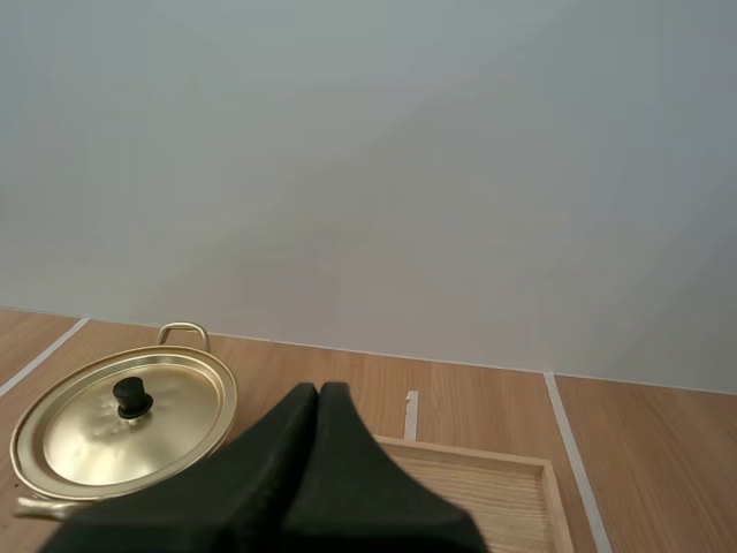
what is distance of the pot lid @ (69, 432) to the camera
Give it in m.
0.353 m
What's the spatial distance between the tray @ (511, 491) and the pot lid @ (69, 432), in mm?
374 mm
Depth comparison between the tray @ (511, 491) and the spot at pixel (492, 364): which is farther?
The spot at pixel (492, 364)
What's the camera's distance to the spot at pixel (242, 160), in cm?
45.1 cm
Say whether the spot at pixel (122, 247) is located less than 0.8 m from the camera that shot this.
Yes
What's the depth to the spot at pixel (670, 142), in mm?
387 mm
